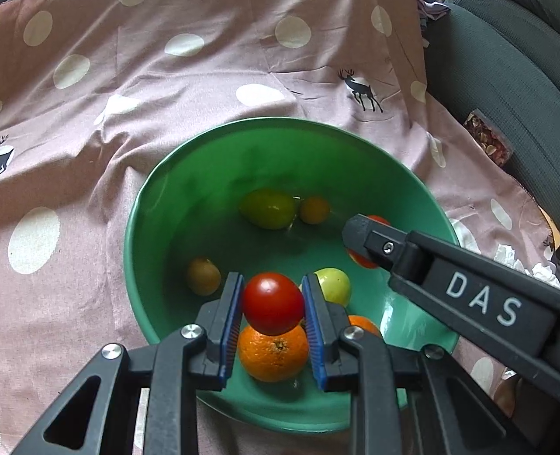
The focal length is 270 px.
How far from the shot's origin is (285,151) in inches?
8.28

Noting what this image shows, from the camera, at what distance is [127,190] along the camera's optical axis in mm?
180

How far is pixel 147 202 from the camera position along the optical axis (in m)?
0.132

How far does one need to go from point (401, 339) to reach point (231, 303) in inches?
5.14

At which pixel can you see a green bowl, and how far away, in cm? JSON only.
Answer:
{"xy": [170, 208], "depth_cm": 16.2}

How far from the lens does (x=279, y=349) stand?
137 mm

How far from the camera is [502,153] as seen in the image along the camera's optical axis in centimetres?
37.5

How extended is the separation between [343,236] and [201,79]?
0.331m

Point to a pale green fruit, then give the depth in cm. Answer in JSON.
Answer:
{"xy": [334, 285], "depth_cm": 16.9}

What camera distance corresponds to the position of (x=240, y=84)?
346 millimetres

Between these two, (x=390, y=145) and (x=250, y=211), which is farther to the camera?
(x=390, y=145)

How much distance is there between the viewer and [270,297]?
0.341ft

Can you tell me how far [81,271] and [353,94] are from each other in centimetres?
43.7

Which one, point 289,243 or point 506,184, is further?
point 506,184

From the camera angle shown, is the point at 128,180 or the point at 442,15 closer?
the point at 128,180

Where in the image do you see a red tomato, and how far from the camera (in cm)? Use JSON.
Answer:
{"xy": [274, 301], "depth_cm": 10.3}

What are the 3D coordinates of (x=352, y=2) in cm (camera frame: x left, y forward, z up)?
(-13.9, 35.8, 41.9)

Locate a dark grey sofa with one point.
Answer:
(515,60)

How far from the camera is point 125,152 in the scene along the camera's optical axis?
0.199 metres

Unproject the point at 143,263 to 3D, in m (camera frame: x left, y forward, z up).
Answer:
(0.068, 0.121, -0.019)

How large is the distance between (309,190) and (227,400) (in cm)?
18.5
